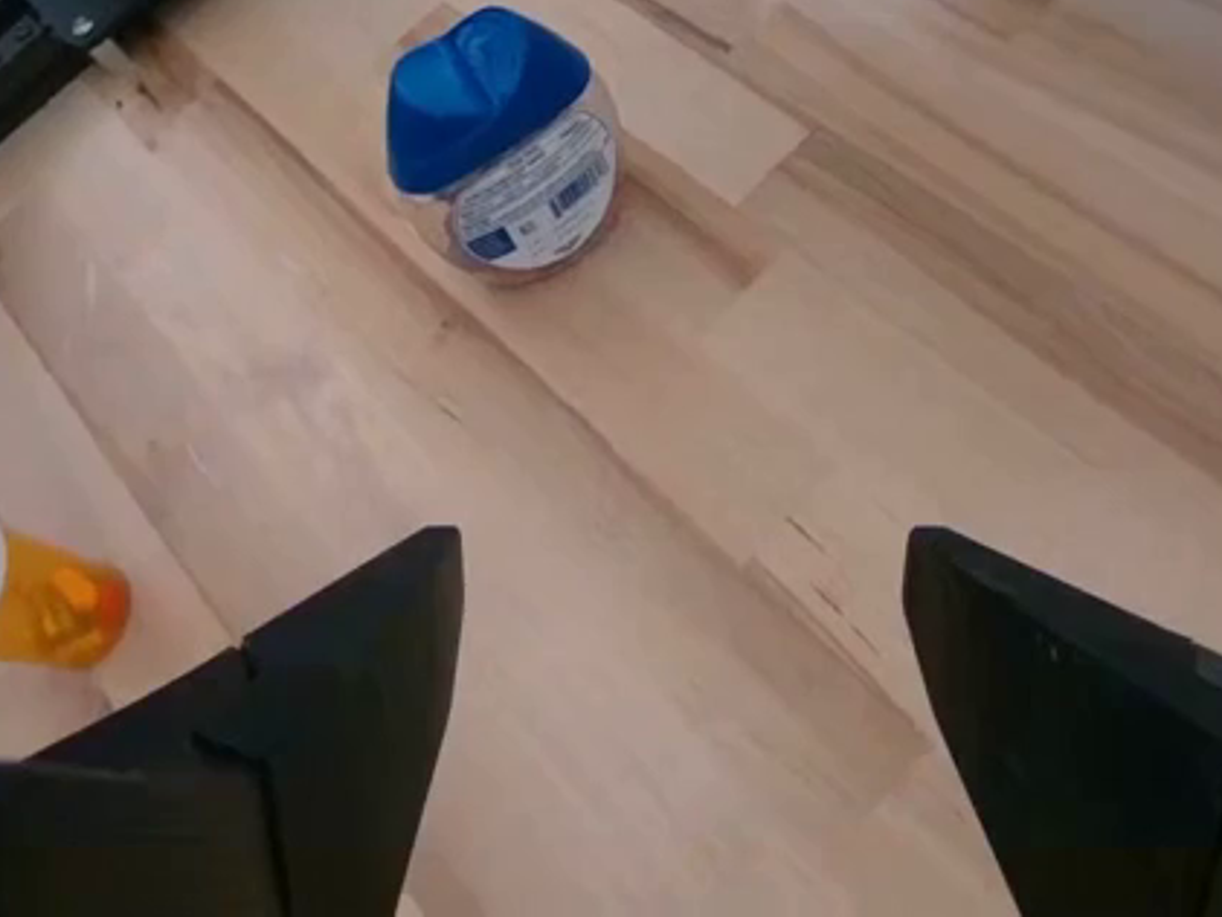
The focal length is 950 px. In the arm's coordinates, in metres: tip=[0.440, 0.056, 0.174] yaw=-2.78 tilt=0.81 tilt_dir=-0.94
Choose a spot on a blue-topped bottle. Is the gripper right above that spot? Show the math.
Blue-topped bottle: pixel (500, 103)
Going straight down, the gripper lands at: (817, 716)
Gap right in the picture: about -0.068 m
Gap up in the picture: about 0.162 m
Picture right, in the arm's axes = (cos(yaw), sin(yaw)) = (cos(-2.78), sin(-2.78)) = (-0.935, -0.354)
Picture up, in the arm's axes = (-sin(yaw), cos(yaw)) = (0.354, -0.935)
Move = gap right * picture right + gap up * picture up = -0.068 * (-0.935, -0.354) + 0.162 * (0.354, -0.935) = (0.121, -0.127) m
Target = tip + move = (0.440, 0.056) + (0.121, -0.127) = (0.561, -0.071) m
Length of the move = sqrt(0.121^2 + (-0.127)^2) = 0.175 m
Lined up (within 0.02 m)? 0.175 >= 0.02, so no
